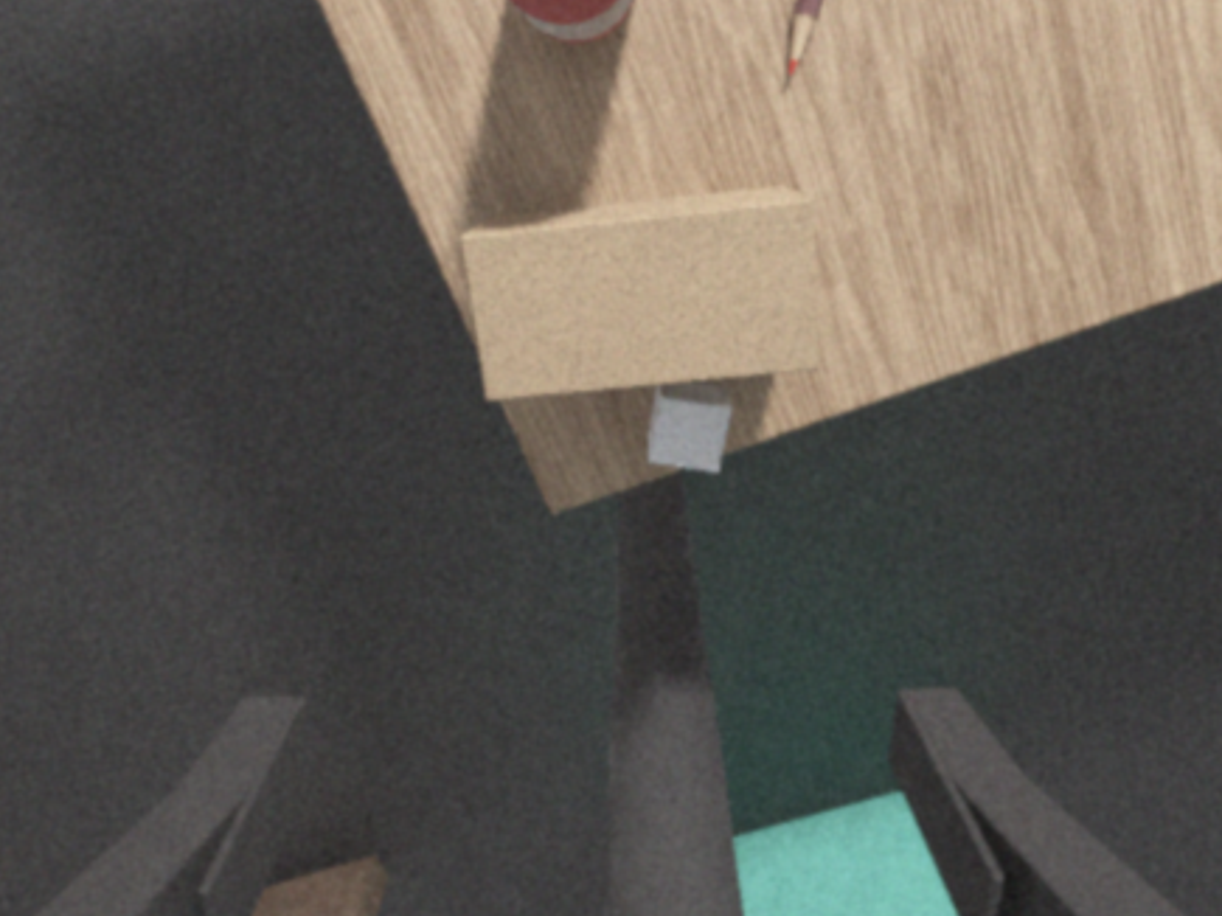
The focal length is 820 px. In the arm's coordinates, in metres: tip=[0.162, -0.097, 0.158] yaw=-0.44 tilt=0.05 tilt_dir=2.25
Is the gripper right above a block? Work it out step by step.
Block: pixel (689, 425)
Where the gripper would land: (619, 383)
Error right in the image: about 0.030 m
Error up in the image: about -0.030 m
Image right, in the arm's axes = (cos(yaw), sin(yaw)) = (cos(-0.44), sin(-0.44)) = (0.905, -0.426)
Image up, in the arm's axes = (-sin(yaw), cos(yaw)) = (0.426, 0.905)
Move = error right * image right + error up * image up = 0.030 * (0.905, -0.426) + (-0.030) * (0.426, 0.905) = (0.014, -0.040) m
New position = tip + move = (0.162, -0.097) + (0.014, -0.040) = (0.176, -0.137) m
Length of the move = sqrt(0.014^2 + (-0.040)^2) = 0.042 m
Lined up (within 0.02 m)? 0.042 >= 0.02, so no
